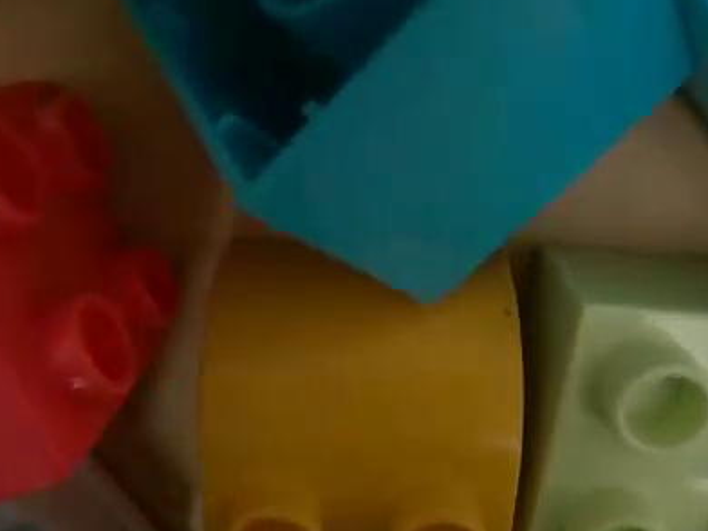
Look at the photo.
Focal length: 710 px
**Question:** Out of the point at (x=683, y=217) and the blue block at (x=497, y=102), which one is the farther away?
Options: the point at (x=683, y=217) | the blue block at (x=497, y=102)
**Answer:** the point at (x=683, y=217)

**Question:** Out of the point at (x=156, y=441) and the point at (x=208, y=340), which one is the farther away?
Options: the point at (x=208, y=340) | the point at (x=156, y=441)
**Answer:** the point at (x=156, y=441)

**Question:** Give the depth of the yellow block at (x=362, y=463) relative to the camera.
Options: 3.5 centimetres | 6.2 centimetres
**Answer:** 6.2 centimetres

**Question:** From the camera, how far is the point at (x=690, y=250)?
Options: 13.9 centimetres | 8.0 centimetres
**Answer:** 8.0 centimetres

